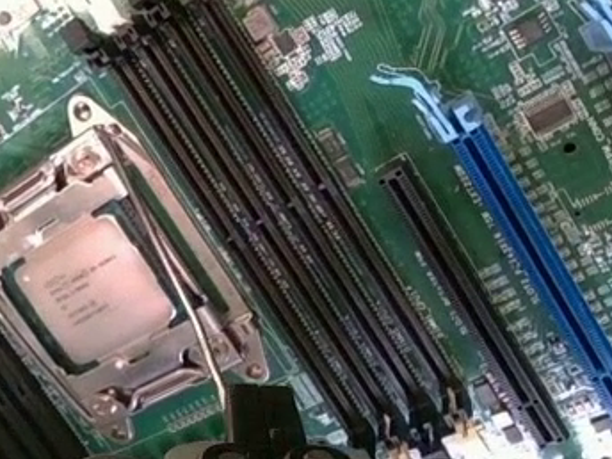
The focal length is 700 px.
Checking: how far is the cpu seen at (x=95, y=290) from the surface at (x=328, y=24), in m?
=> Roughly 0.104 metres.
quick q: the cpu seen at (x=95, y=290) under 0.48 metres from the cam? Write 1 for yes and 0 for no.
=> 1
Can you tell me whether the surface at (x=376, y=257) or the surface at (x=127, y=422) is closer to the camera?
=> The surface at (x=376, y=257) is closer.
does the surface at (x=207, y=127) exceed 0.09 metres in distance from the camera
Write 1 for yes and 0 for no.
=> 1
I need to know: is the surface at (x=328, y=24) nearer the camera than the surface at (x=244, y=397) is? Write 1 for yes and 0 for no.
=> 0
Give me the depth of the surface at (x=586, y=402). In m, please.
=> Roughly 0.210 metres from the viewpoint.
